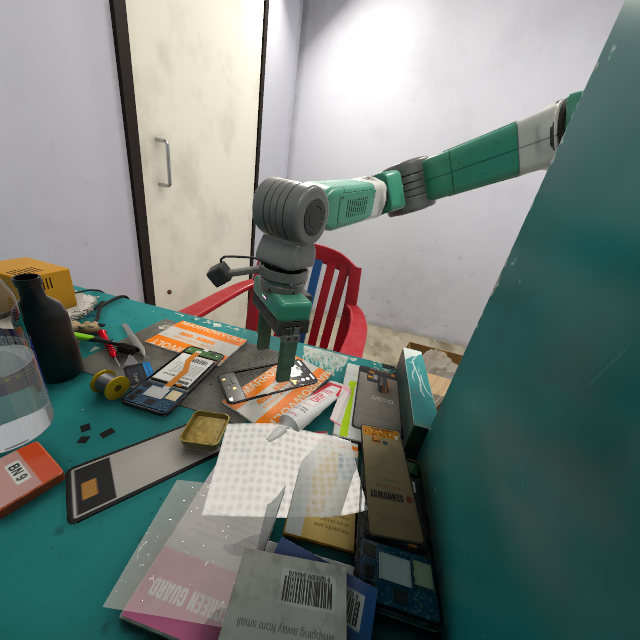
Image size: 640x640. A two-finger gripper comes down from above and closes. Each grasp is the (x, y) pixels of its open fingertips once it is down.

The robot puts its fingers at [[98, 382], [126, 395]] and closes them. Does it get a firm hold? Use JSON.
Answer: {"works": true}

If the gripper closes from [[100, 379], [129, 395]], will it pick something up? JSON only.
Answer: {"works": true}

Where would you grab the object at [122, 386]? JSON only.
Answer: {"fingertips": [[87, 384], [125, 399]]}

